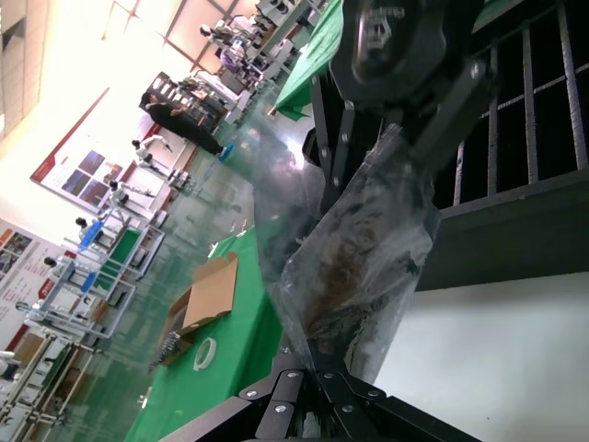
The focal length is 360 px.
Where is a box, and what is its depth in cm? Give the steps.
Location: (207, 301)
Edges: (163, 365), (236, 255)
Apparent span = sqrt((236 - 163)**2 + (365 - 255)**2) = 132 px
True span ~ 44.0 cm
Distance from the camera = focal length * true span / apparent span = 360 * 44.0 / 132 = 120.0 cm
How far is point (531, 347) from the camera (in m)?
0.389
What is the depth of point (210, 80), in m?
6.579
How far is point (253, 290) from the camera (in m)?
1.013
